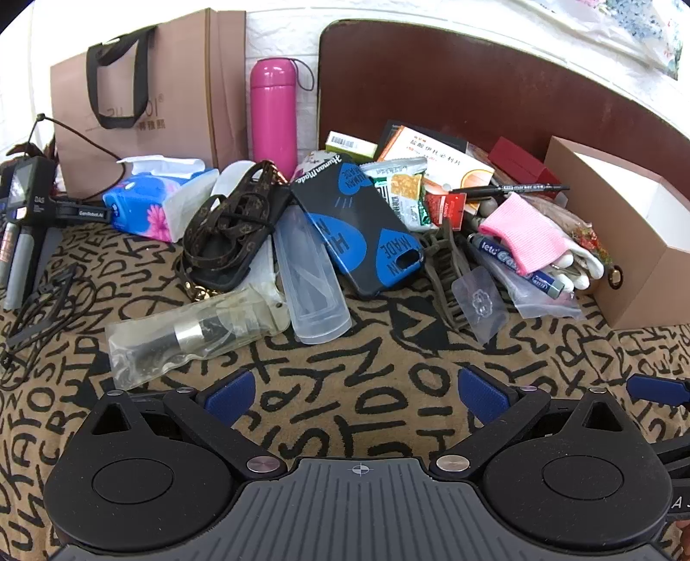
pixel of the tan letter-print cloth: (388, 354)
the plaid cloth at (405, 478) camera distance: can't see any plaid cloth
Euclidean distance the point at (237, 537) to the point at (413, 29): 49.4 cm
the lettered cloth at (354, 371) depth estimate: 22.7 cm
